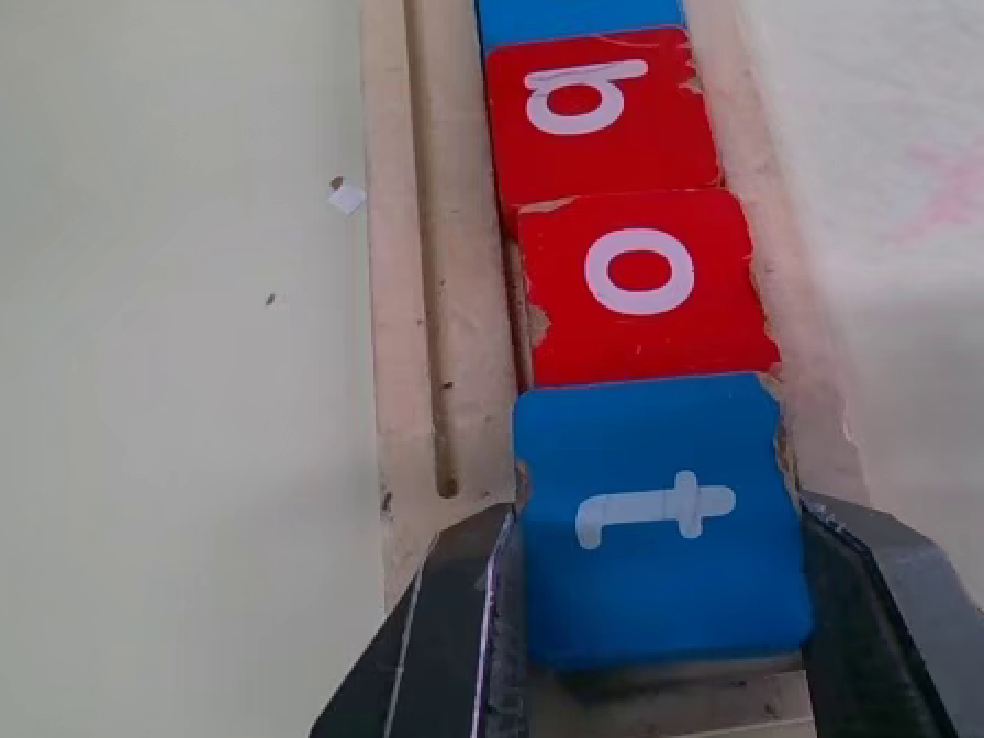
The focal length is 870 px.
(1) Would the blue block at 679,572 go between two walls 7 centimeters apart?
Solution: yep
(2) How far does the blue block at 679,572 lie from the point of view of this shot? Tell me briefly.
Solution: Approximately 9.0 centimeters.
